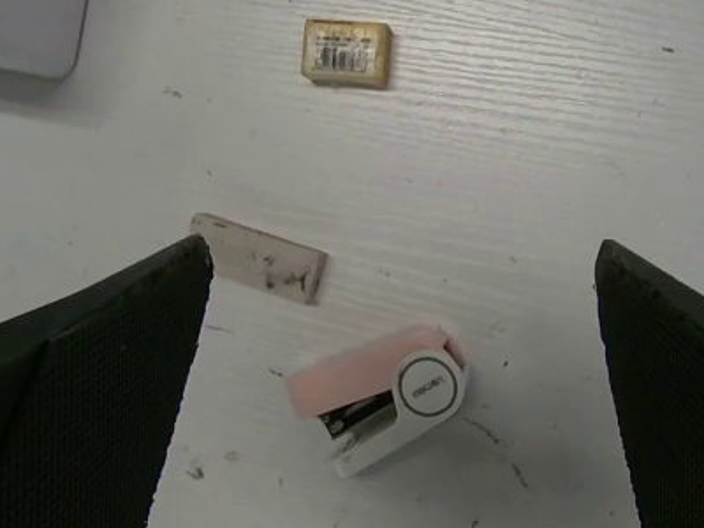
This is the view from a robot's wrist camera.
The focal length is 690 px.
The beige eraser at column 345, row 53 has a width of 0.023 metres.
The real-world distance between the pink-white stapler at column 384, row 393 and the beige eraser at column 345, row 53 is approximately 0.127 metres.
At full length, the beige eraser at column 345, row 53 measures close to 0.034 metres.
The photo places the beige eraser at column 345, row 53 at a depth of 0.262 metres.
